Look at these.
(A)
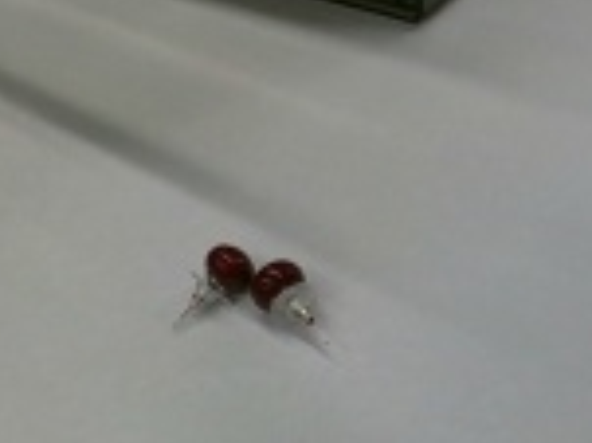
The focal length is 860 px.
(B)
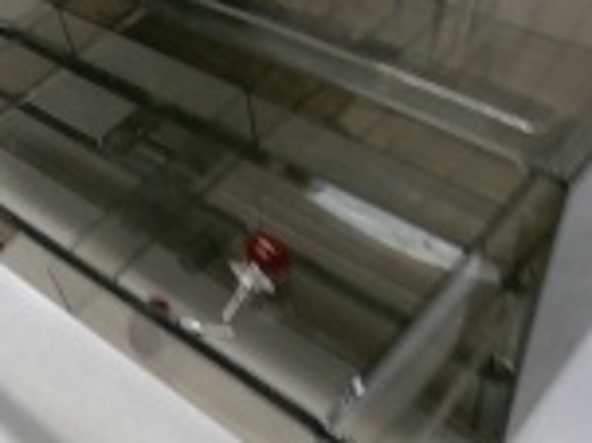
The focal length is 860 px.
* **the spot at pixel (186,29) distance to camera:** 0.205 m
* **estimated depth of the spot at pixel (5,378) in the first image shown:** 0.176 m
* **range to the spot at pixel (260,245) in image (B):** 0.246 m
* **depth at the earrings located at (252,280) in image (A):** 0.176 m
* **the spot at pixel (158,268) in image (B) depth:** 0.289 m
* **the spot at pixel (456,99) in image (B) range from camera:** 0.173 m
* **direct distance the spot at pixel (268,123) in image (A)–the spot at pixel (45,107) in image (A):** 0.073 m
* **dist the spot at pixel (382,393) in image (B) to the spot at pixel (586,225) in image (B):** 0.068 m
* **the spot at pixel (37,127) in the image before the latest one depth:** 0.243 m
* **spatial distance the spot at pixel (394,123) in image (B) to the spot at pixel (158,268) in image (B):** 0.134 m
